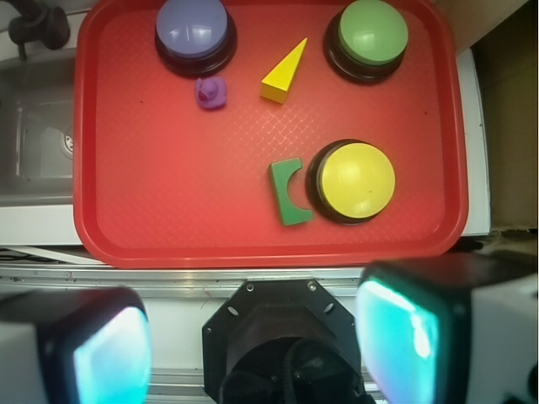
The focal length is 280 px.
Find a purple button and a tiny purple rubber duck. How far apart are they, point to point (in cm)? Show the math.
Purple button: at (191, 25), depth ≈ 25.8 cm
Tiny purple rubber duck: at (210, 90), depth ≈ 26.7 cm
Difference across the image ≈ 6.4 cm
Depth difference = 26.7 - 25.8 = 0.9 cm
Total distance = sqrt(difference across the image^2 + depth difference^2) = sqrt(6.4^2 + 0.9^2) = 6.5 cm
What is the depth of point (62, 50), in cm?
29.5
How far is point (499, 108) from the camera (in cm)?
29.7
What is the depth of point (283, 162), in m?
0.26
